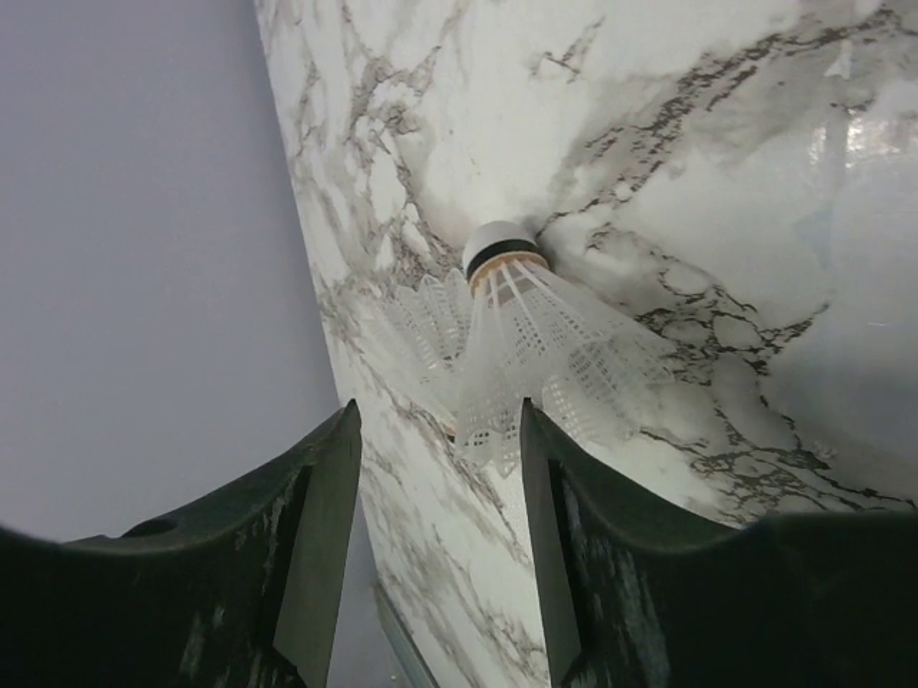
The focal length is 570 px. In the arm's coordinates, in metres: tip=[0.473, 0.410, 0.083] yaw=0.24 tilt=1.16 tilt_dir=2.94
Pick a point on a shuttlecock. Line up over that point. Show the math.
Shuttlecock: at (550, 344)
Where the gripper would land: (618, 371)
Error right in the image ≈ -0.010 m
Error up in the image ≈ 0.009 m
Image right, in the arm's axes = (cos(yaw), sin(yaw)) = (cos(0.24), sin(0.24)) = (0.971, 0.238)
Image up, in the arm's axes = (-sin(yaw), cos(yaw)) = (-0.238, 0.971)
Move = error right × image right + error up × image up = -0.010 × (0.971, 0.238) + 0.009 × (-0.238, 0.971) = (-0.012, 0.006) m
Goal = tip + move = (0.473, 0.410) + (-0.012, 0.006) = (0.461, 0.416) m
Length of the move = √((-0.012)² + 0.006²) = 0.013 m
Lined up before moving (within 0.02 m)? 0.013 < 0.02, so yes
